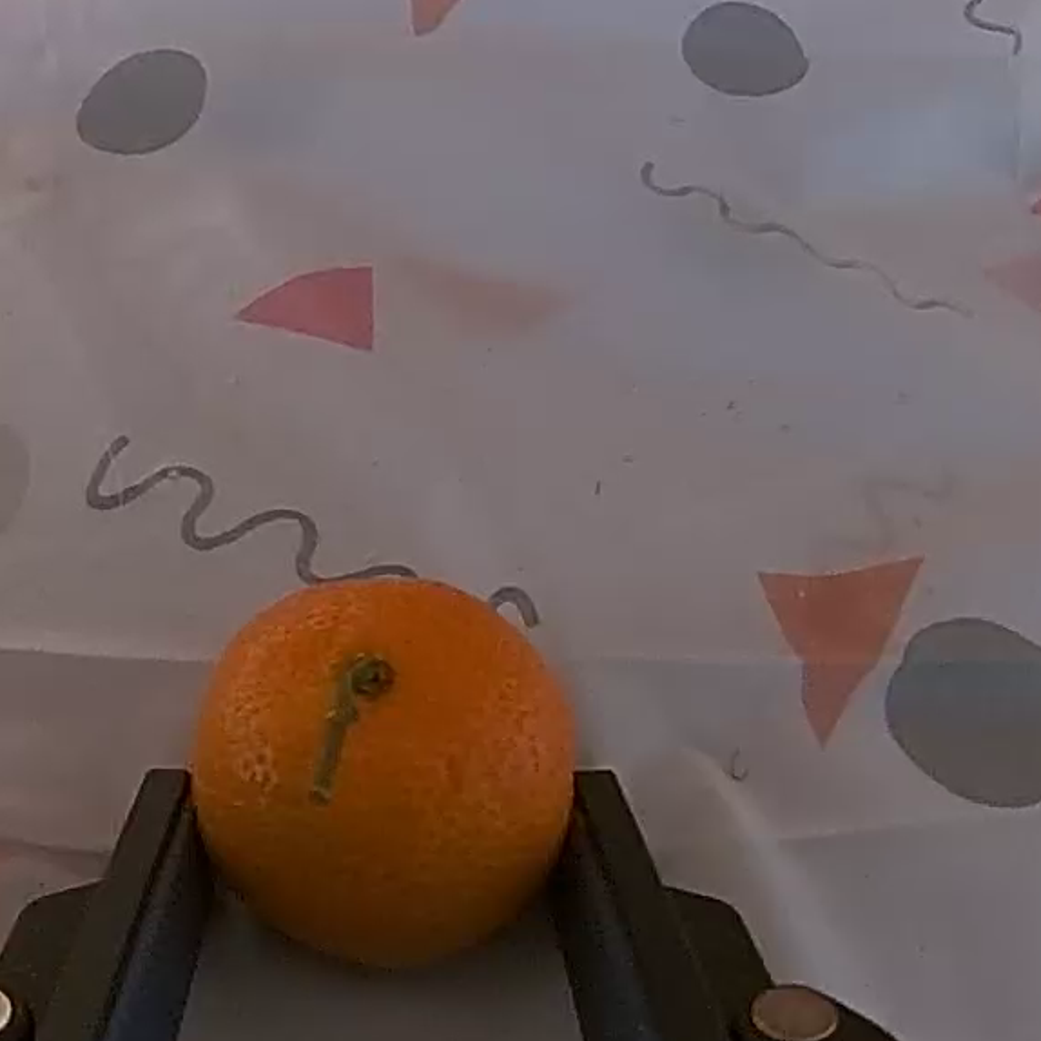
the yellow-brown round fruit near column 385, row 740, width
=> About 3.7 centimetres, judging by the image.
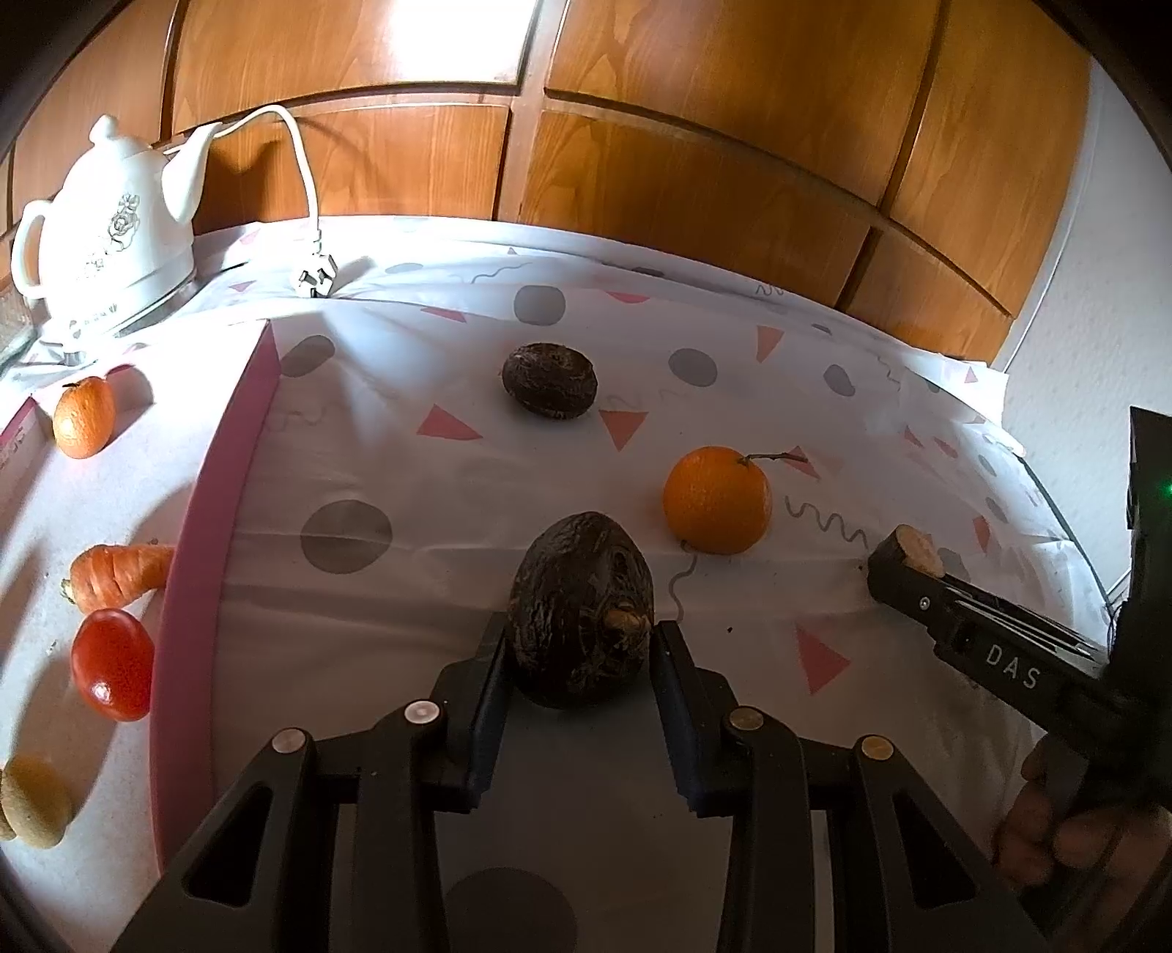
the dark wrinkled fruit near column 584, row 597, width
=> About 3.6 centimetres, judging by the image.
